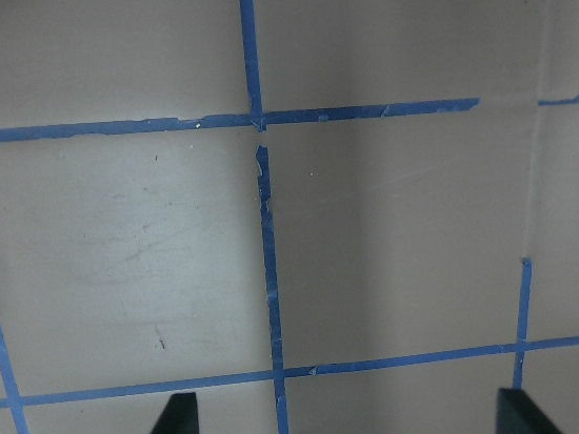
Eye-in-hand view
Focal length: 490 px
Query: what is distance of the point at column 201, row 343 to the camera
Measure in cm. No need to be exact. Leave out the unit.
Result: 45
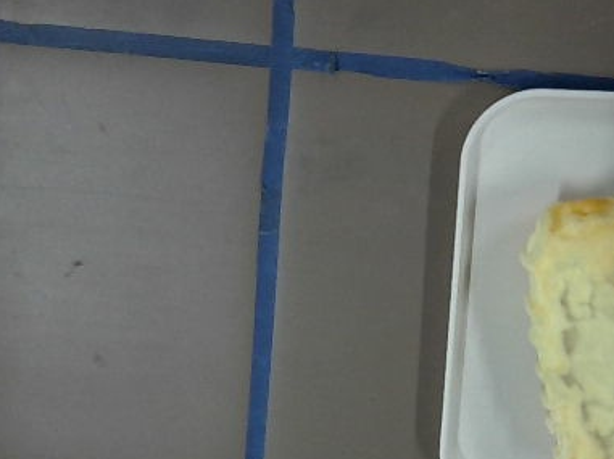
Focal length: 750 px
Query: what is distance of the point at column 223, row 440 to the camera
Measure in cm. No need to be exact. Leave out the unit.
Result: 40
